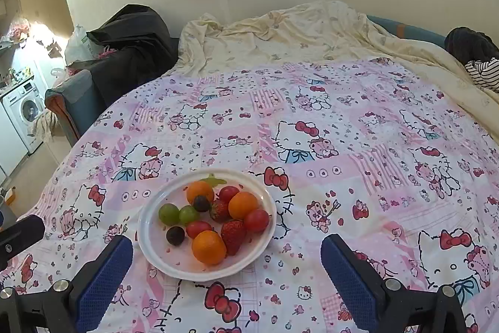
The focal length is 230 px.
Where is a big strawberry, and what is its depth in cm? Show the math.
Position in the image: (232, 230)
Opposite edges: (229, 220), (238, 248)
Span in pixels = √((238 − 229)² + (248 − 220)²) = 29 px
True span ≈ 3.9 cm
Distance from the camera = focal length × true span ÷ span in pixels = 230 × 3.9 ÷ 29 = 30.9 cm
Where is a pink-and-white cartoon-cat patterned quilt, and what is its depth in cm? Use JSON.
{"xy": [358, 151], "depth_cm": 35.7}
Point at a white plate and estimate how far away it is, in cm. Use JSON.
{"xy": [176, 262], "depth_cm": 28.3}
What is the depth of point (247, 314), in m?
0.215
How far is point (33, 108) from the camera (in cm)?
200.0
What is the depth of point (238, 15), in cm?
132.7
